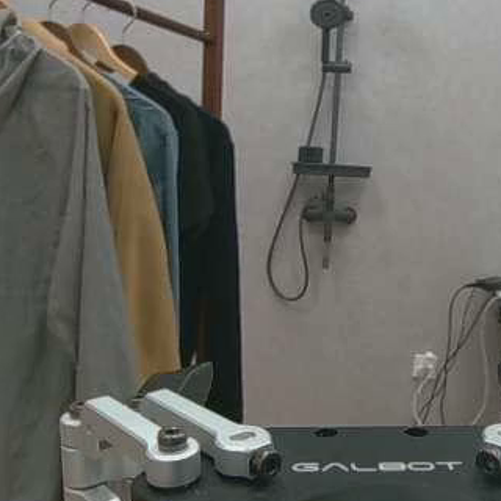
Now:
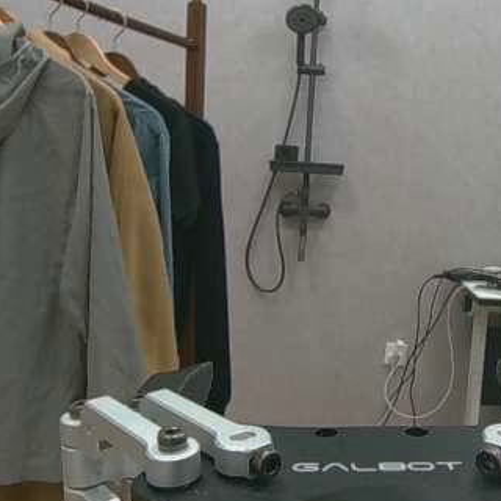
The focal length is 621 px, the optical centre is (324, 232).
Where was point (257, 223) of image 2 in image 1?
[280, 228]
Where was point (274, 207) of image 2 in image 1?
[298, 211]
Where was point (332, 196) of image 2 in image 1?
[358, 200]
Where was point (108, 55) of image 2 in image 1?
[115, 48]
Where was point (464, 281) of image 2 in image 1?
[499, 290]
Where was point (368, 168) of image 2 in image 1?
[396, 170]
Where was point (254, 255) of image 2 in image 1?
[276, 262]
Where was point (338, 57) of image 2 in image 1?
[365, 53]
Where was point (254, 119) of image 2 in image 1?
[276, 119]
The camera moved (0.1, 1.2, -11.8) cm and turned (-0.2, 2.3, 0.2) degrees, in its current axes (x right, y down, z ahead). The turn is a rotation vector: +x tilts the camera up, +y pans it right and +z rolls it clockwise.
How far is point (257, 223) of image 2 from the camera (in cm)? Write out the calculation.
Match in image 1: (280, 228)
Lens distortion: small
Without the rotation = (280, 228) rotated by (0.2, -2.3, -0.2) degrees = (255, 226)
Disparity in y = 226 - 223 = 3 px, too small to triangulate
Estimated depth: about 245.2 cm
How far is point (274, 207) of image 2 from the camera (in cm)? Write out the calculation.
Match in image 1: (298, 211)
Lens distortion: small
Without the rotation = (298, 211) rotated by (0.2, -2.3, -0.2) degrees = (273, 209)
Disparity in y = 209 - 207 = 2 px, too small to triangulate
Estimated depth: about 244.4 cm
